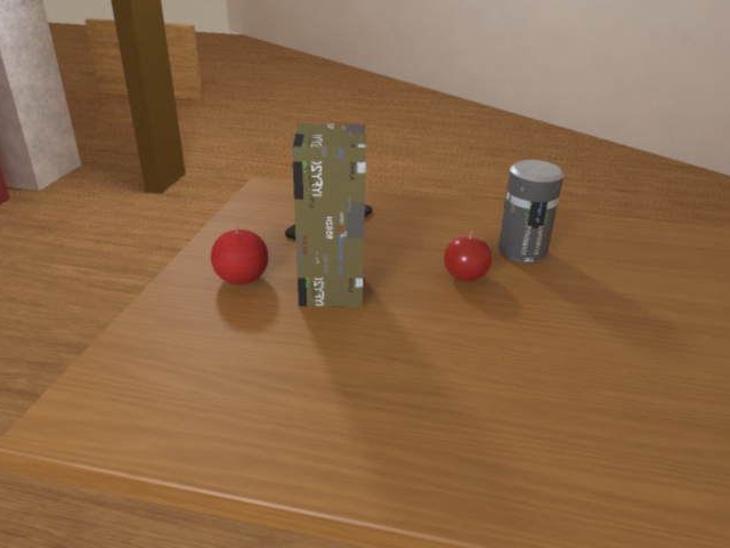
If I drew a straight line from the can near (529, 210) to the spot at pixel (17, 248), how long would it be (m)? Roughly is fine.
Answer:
Roughly 1.87 m
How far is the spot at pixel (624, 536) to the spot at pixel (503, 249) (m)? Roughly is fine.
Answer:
Roughly 0.42 m
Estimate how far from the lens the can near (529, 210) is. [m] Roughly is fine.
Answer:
Roughly 0.77 m
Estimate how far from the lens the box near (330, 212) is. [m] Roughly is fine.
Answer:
Roughly 0.65 m
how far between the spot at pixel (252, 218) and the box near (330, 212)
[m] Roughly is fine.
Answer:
Roughly 0.29 m
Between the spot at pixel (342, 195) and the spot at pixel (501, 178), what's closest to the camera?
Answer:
The spot at pixel (342, 195)
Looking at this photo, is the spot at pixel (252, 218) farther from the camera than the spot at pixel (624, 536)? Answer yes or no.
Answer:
Yes
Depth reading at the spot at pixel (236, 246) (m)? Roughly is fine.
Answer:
Roughly 0.71 m
